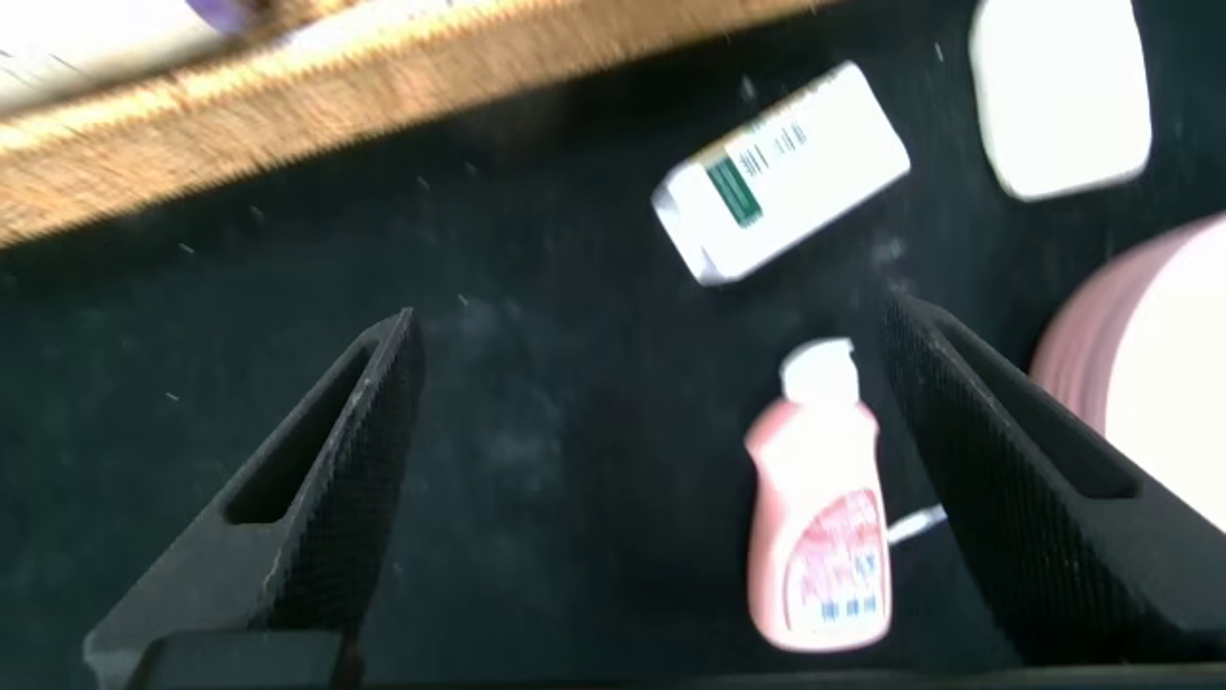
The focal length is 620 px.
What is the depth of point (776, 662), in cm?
25.6
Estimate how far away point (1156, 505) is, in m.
0.073
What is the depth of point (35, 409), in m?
0.222
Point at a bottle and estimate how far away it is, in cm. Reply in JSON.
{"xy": [818, 549], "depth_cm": 22.9}
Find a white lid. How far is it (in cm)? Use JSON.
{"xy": [818, 374], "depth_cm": 23.7}
